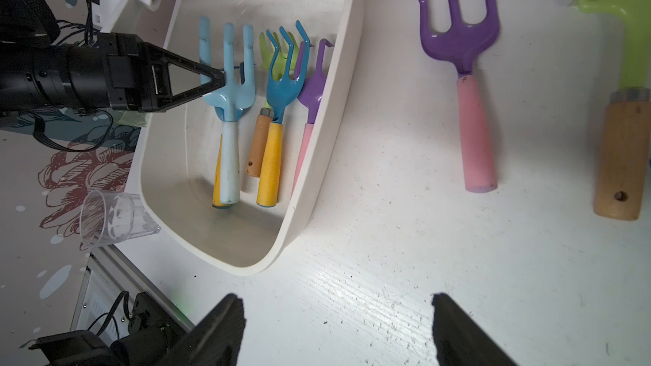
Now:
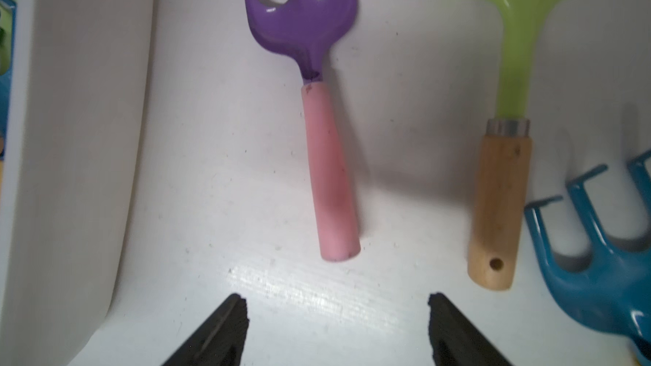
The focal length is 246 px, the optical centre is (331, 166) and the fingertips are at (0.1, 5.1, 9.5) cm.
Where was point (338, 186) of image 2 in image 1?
[482, 139]
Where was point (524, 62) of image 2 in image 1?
[643, 51]
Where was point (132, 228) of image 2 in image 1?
[327, 171]
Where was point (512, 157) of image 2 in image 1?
[633, 115]
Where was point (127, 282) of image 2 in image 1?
[319, 206]
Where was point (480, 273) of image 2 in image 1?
[604, 206]
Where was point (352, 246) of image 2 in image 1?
[492, 181]
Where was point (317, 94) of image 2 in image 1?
[470, 82]
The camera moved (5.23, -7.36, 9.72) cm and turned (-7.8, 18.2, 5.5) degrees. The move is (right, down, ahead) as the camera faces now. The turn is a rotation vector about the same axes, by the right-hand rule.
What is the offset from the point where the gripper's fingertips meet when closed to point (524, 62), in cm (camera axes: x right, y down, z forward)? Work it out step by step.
Match in image 1: (643, 51)
Lens distortion: small, but non-square pixels can throw off triangulation
Estimated depth ≈ 12.4 cm
Right of the camera ≈ 9.7 cm
Down from the camera ≈ -4.9 cm
From the fingertips = (right, down, depth) - fingertips = (9.7, -4.9, 12.4) - (0.1, 5.1, 9.5) = (9.6, -10.0, 2.9) cm
If I closed now, would that point be between the fingertips? no
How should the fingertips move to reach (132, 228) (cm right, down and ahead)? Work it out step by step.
Match in image 1: (327, 171)
Lens distortion: small
Corrected for the turn = (327, 171) rotated by (7.8, -18.2, -5.5) degrees = (244, 141)
Disparity in x = 244 - 132 = 112 px
Pixels from centre = 244 - 331 = -87 px
Depth = (focal length · move right - pixels from centre · move ahead) / disparity = (246 · 5.23 - (-87) · 9.72) / 112 = (1286.58 - (-845.64)) / 112 = 2132.22 / 112 = 19.0 cm
Right of the camera ≈ -15.5 cm
Down from the camera ≈ 4.5 cm
From the fingertips = (right, down, depth) - fingertips = (-15.5, 4.5, 19.0) - (0.1, 5.1, 9.5) = (-15.6, -0.6, 9.5) cm
If I closed now, would that point be between the fingertips? no
